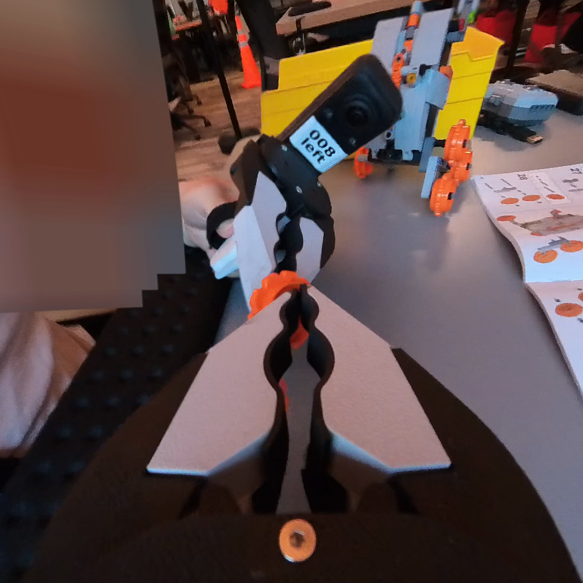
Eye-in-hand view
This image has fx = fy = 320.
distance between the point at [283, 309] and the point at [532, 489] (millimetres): 85
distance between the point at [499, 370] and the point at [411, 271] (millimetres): 111
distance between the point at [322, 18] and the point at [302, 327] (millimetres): 1590
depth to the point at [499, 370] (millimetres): 192
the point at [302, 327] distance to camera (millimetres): 139
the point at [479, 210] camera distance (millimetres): 322
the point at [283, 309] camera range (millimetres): 117
